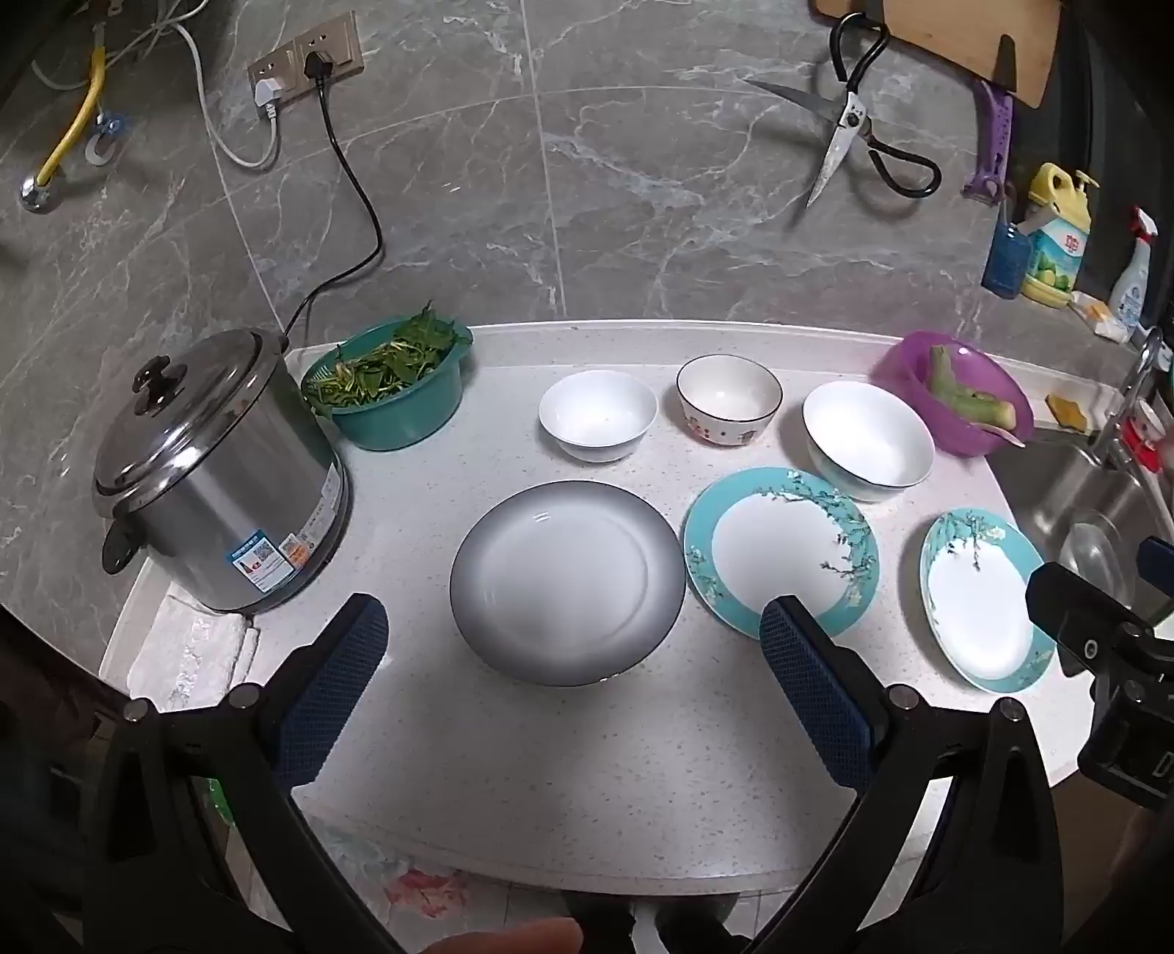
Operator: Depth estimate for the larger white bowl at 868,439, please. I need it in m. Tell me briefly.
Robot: The camera sees the larger white bowl at 868,439 at a depth of 0.462m.
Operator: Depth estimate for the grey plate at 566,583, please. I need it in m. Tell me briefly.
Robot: The camera sees the grey plate at 566,583 at a depth of 0.383m.
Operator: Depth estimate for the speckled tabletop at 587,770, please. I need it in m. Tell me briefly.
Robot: The camera sees the speckled tabletop at 587,770 at a depth of 0.276m.
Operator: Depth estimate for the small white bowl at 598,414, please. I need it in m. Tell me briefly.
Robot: The camera sees the small white bowl at 598,414 at a depth of 0.508m.
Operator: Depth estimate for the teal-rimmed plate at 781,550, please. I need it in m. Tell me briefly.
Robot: The camera sees the teal-rimmed plate at 781,550 at a depth of 0.381m.
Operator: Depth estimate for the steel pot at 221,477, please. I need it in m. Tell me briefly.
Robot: The camera sees the steel pot at 221,477 at a depth of 0.280m.
